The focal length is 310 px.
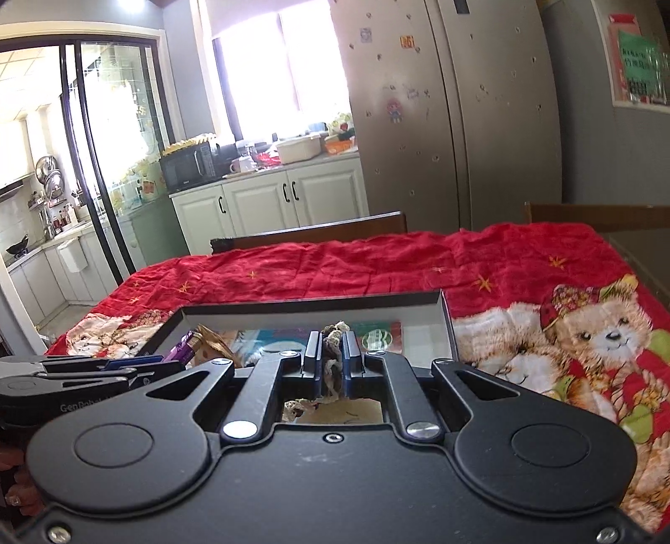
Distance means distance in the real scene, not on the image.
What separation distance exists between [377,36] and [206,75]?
149.5 centimetres

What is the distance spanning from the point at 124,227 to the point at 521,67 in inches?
94.48

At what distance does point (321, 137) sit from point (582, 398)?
1.838 metres

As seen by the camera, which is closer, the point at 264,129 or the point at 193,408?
the point at 193,408

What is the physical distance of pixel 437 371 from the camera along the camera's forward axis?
0.274 feet

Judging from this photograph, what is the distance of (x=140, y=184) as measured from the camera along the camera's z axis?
186.7cm

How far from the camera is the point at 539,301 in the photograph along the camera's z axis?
287 millimetres

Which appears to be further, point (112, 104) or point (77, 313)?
point (77, 313)

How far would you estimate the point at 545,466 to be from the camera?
0.037 metres

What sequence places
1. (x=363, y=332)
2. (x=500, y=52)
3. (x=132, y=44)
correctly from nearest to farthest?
(x=363, y=332) → (x=500, y=52) → (x=132, y=44)

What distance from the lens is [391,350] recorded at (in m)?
0.279

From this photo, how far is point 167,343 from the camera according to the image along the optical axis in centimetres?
33.3

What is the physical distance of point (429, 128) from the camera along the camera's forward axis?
1133 mm

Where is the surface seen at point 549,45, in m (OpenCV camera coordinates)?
(0.972, -0.977, 0.877)

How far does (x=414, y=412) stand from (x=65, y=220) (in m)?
4.053

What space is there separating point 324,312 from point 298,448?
0.909 feet

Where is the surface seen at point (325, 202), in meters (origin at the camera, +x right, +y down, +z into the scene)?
(-0.041, -0.343, 1.741)

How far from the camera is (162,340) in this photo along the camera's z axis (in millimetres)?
328

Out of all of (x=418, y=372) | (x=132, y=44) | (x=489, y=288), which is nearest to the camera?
(x=418, y=372)

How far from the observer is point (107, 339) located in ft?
1.310

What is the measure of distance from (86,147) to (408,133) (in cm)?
176.3

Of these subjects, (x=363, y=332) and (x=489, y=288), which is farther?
(x=489, y=288)

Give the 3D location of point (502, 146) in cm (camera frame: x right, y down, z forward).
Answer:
(70.0, -48.2, 109.0)
